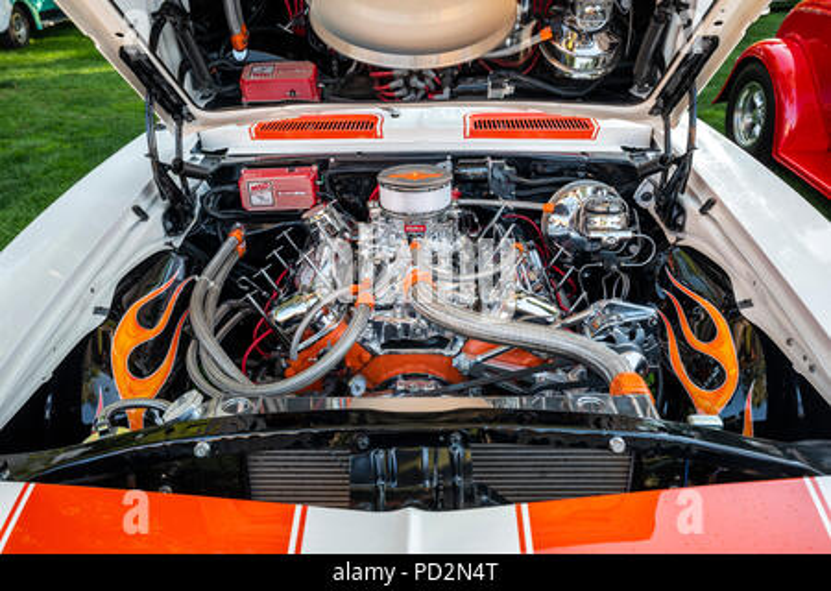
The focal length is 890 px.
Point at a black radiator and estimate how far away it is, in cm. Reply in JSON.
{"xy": [436, 477], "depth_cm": 121.5}
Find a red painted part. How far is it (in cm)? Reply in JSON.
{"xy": [320, 128], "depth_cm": 213.5}
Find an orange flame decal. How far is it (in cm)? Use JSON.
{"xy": [137, 338], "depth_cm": 167.5}
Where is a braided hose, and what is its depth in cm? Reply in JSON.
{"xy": [519, 335], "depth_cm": 156.9}
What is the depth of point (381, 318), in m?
1.752
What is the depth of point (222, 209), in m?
2.041
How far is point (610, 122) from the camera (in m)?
2.090
